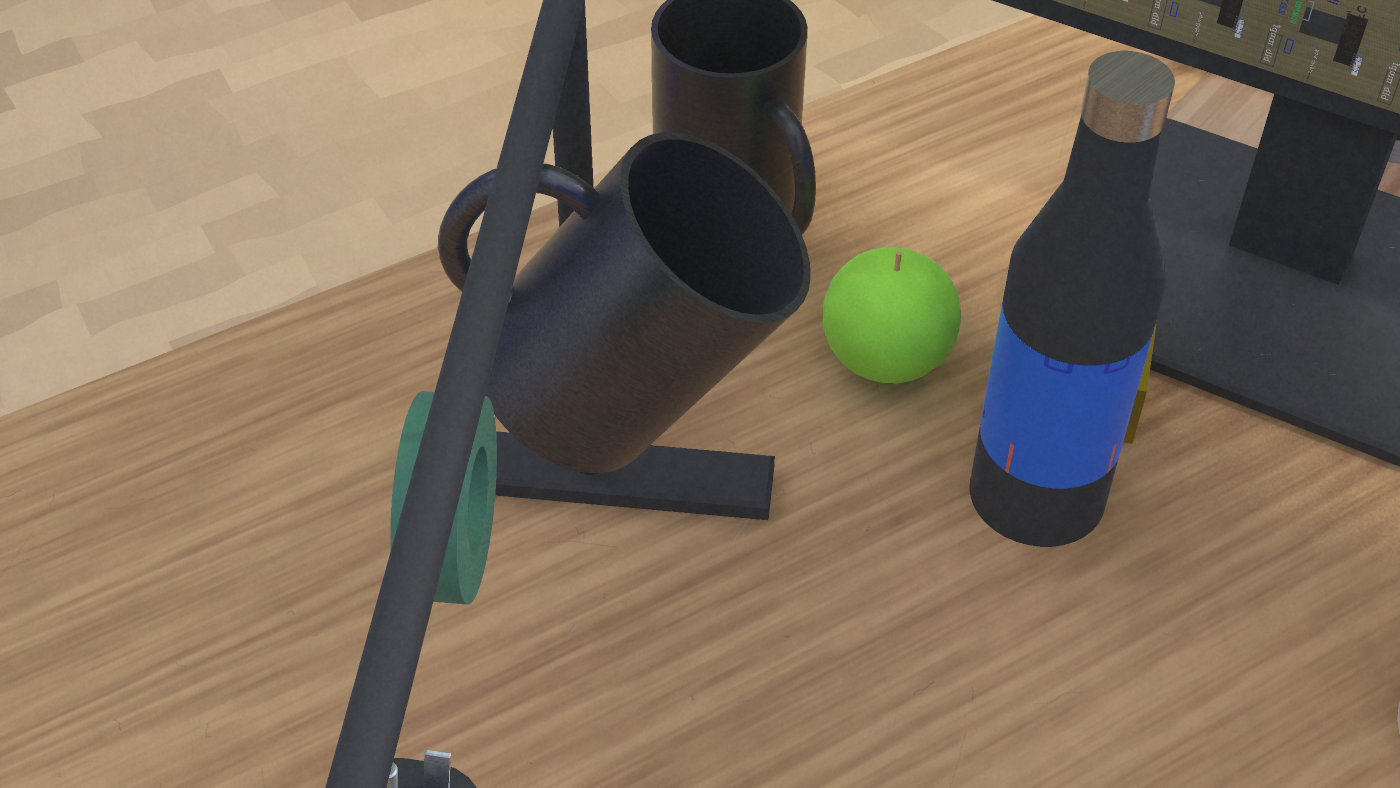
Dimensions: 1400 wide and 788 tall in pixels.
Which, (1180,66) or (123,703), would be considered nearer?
(123,703)

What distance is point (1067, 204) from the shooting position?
2.254ft

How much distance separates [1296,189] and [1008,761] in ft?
1.049

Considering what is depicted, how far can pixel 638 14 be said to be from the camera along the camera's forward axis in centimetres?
236.4

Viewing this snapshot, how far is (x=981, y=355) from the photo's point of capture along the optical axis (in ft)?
2.881

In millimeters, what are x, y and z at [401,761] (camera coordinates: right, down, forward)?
(-76, 94, 475)

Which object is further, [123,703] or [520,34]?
[520,34]

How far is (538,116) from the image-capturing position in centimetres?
58.2

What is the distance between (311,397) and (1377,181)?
49.9 centimetres

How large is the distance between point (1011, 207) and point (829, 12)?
1.476 m

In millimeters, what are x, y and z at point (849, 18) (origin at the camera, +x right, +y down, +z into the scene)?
(190, -477, 2362)

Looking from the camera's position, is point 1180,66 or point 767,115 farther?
point 1180,66

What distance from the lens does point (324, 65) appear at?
90.17 inches

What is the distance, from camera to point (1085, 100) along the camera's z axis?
65.6 cm

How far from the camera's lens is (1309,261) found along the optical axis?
35.23 inches

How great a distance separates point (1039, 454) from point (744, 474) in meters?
0.131

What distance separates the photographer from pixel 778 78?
84.7 cm
